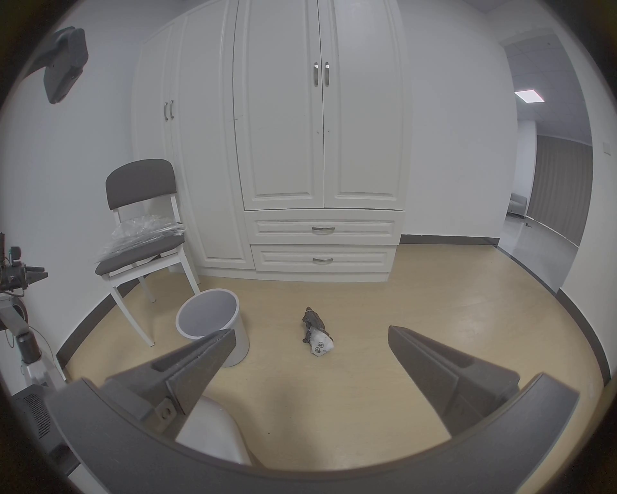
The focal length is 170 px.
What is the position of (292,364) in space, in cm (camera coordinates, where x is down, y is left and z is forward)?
(43.6, 5.8, 54.4)

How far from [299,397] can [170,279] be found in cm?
116.5

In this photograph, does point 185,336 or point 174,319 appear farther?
point 174,319

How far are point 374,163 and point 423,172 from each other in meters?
0.800

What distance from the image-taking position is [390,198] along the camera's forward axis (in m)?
0.723

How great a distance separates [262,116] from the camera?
23.53 inches

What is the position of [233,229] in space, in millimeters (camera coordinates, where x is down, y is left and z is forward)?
(-99, 410, 859)

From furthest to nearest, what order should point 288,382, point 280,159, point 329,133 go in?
point 280,159, point 329,133, point 288,382

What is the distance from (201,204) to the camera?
804 millimetres

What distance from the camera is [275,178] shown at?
28.53 inches

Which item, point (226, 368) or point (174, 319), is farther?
point (174, 319)

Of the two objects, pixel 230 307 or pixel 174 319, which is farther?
pixel 174 319

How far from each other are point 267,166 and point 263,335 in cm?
75.0

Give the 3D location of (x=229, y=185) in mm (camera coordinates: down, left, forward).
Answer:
(-306, 390, 750)

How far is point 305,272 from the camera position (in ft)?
3.148

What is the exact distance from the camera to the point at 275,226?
82.1 cm

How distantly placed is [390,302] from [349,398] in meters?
0.532

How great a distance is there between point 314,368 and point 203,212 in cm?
92.5

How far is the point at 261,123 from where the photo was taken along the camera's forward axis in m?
0.613

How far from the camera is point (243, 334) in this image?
1.766ft

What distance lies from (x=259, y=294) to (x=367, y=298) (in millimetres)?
597

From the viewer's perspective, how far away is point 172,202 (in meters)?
0.727

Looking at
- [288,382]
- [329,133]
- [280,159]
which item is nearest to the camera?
[288,382]
